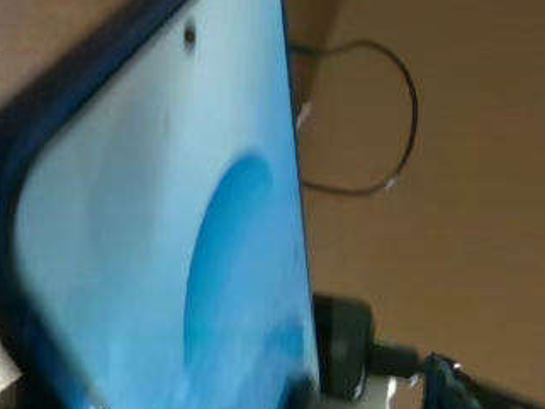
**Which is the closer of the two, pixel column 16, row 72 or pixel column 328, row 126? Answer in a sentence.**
It looks like pixel column 16, row 72 is nearer.

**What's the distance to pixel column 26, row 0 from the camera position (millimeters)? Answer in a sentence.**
I'd say 293 mm.

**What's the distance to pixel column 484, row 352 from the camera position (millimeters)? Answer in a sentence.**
That's 829 mm.

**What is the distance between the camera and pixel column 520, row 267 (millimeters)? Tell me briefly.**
Maybe 792 mm.

